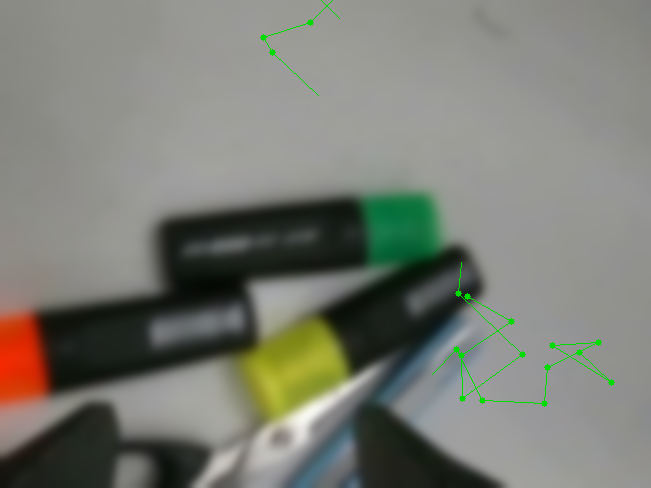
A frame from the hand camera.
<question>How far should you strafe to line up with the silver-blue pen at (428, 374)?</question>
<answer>Right by 7.1 cm</answer>
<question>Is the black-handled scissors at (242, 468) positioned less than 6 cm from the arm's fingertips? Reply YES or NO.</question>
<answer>NO</answer>
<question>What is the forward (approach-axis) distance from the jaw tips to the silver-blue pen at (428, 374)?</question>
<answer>7.1 cm</answer>
